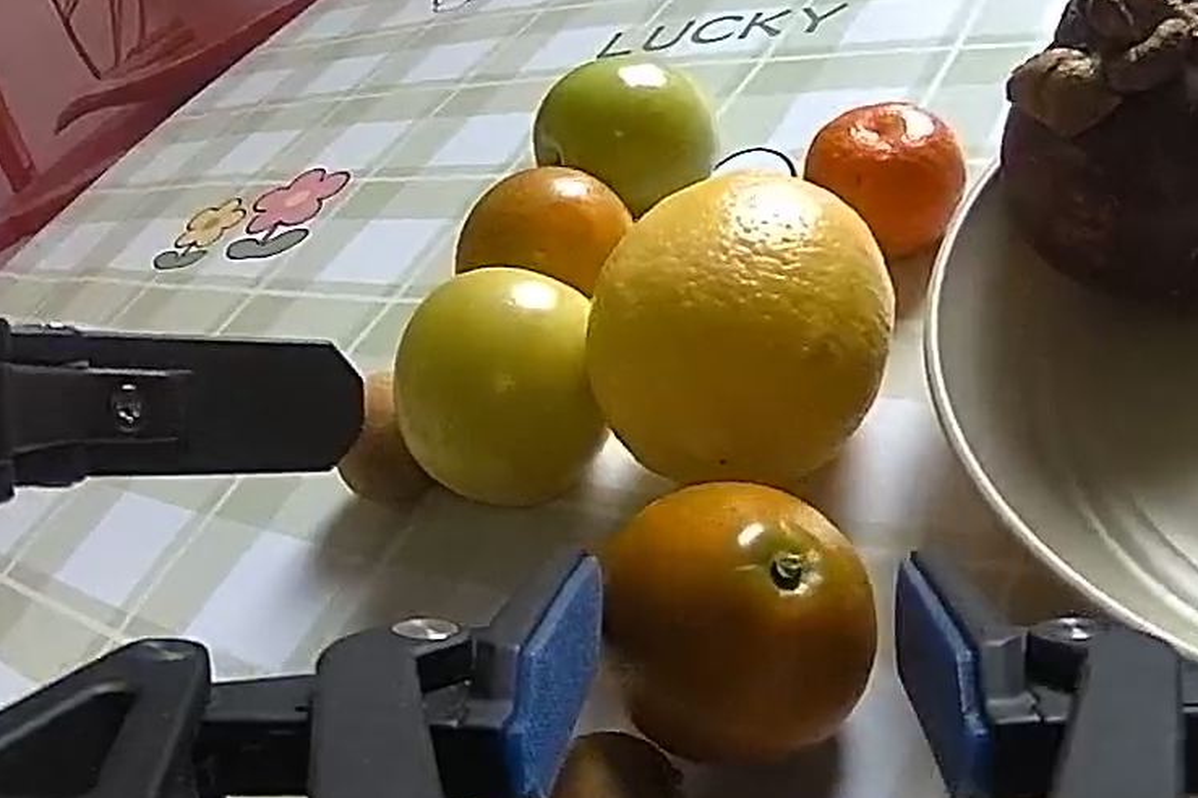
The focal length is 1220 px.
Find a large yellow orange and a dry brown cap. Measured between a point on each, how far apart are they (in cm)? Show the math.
Large yellow orange: pixel (741, 325), depth ~ 20.1 cm
Dry brown cap: pixel (1069, 85), depth ~ 20.2 cm
Difference across the image ~ 7.0 cm
Depth difference = 20.2 - 20.1 = 0.1 cm
Distance = sqrt(difference across the image**2 + depth difference**2) = sqrt(7.0**2 + 0.1**2) = 7.0 cm
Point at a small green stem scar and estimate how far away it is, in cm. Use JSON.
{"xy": [790, 571], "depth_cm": 13.8}
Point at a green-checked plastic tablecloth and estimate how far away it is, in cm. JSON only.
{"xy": [360, 119], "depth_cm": 45.4}
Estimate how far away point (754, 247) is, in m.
0.208
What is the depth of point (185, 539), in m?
0.273
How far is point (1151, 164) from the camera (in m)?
0.198
